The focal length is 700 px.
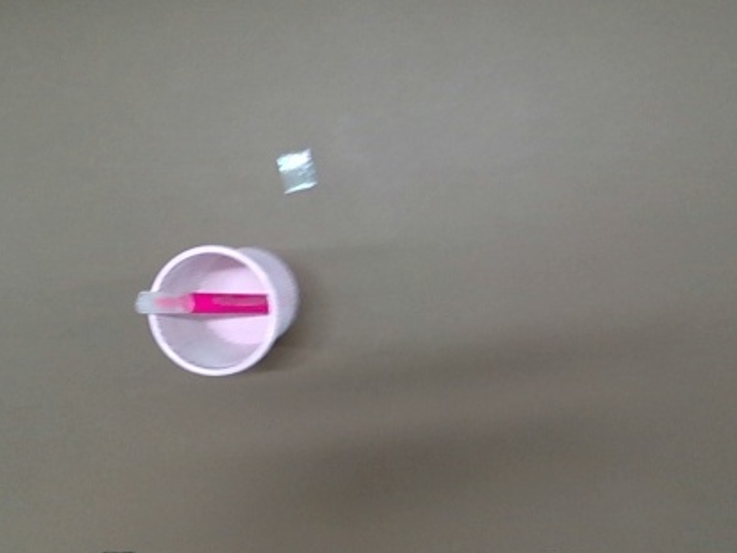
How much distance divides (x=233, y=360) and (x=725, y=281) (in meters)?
0.39

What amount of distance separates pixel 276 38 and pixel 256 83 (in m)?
0.04

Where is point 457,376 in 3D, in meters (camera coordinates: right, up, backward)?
(0.073, -0.083, -0.568)

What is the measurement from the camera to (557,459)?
0.57 metres

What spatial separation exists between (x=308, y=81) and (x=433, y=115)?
101 millimetres

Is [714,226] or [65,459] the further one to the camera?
[65,459]

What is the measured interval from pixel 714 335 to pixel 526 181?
198 mm

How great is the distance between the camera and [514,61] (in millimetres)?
539

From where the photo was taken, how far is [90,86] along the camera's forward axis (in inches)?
22.12

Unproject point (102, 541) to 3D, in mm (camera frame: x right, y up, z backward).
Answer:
(-234, -233, -604)

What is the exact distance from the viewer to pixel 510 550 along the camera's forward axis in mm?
581

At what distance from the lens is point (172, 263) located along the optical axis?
485mm

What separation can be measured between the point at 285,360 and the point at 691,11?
418 millimetres

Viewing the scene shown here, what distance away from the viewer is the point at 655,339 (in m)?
0.56

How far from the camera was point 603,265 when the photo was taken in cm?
55.1

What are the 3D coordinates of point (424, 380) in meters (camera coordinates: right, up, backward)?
(0.047, -0.086, -0.570)

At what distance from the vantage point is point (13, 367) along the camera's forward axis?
0.59 meters

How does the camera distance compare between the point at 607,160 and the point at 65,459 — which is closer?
the point at 607,160

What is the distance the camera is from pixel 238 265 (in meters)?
0.55

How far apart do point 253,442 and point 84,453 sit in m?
0.15

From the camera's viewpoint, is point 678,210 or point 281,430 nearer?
point 678,210
